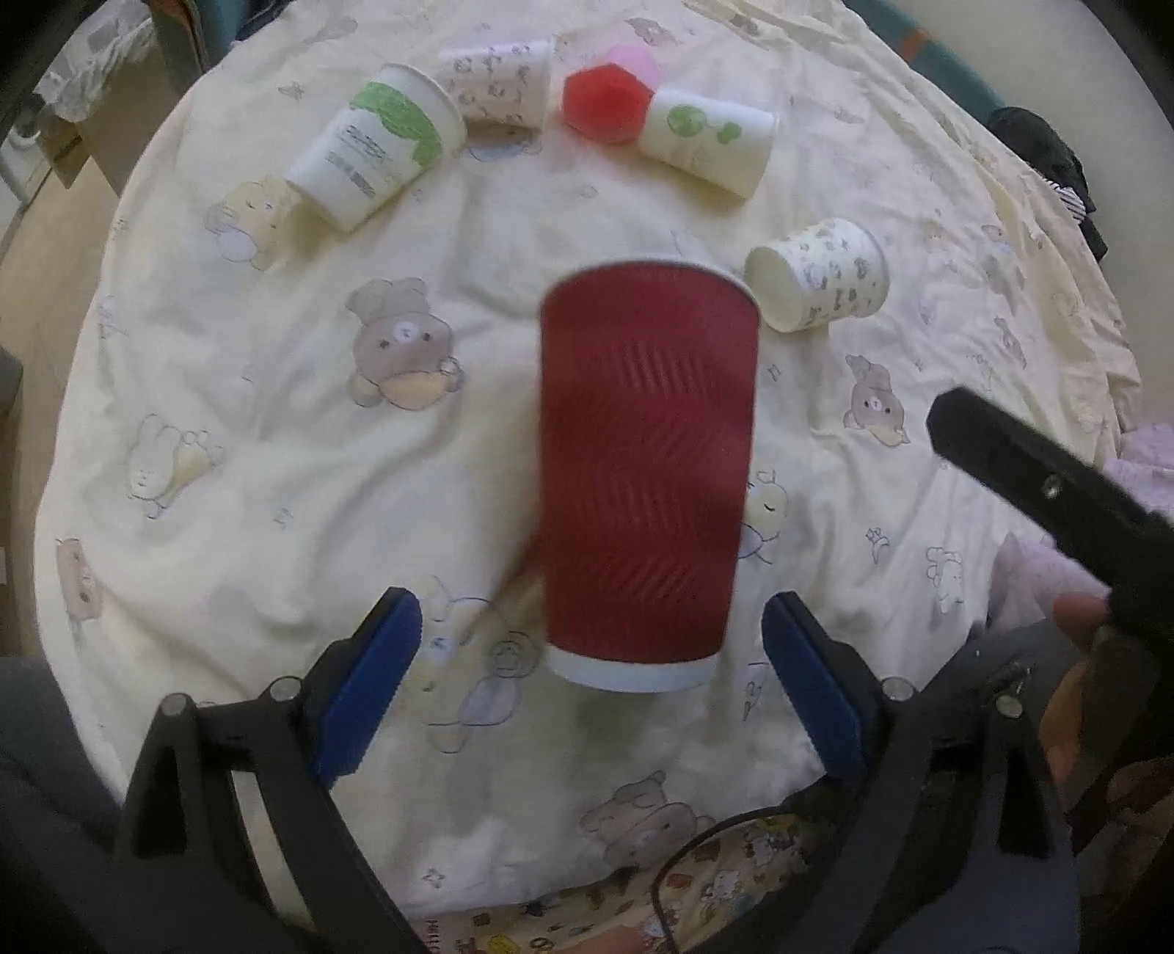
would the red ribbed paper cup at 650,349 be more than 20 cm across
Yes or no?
no
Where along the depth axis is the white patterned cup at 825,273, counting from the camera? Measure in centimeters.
roughly 20.4 cm
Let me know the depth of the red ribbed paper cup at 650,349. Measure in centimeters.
roughly 12.7 cm
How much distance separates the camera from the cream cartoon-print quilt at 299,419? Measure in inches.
roughly 6.7 in
